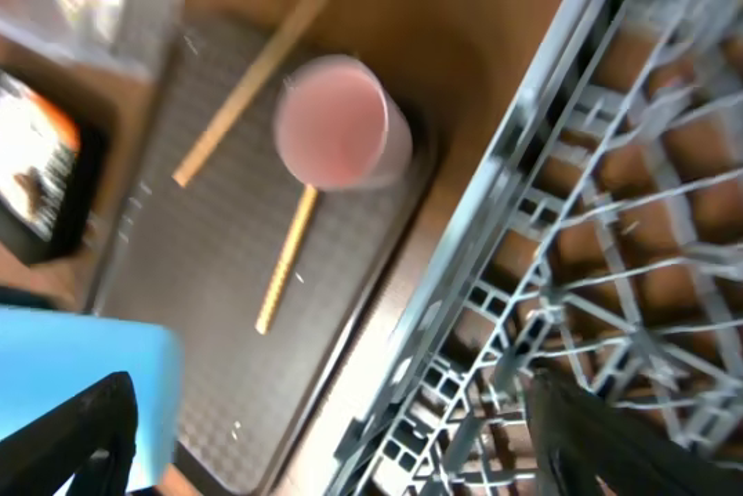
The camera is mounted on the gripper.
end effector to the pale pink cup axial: 10 in
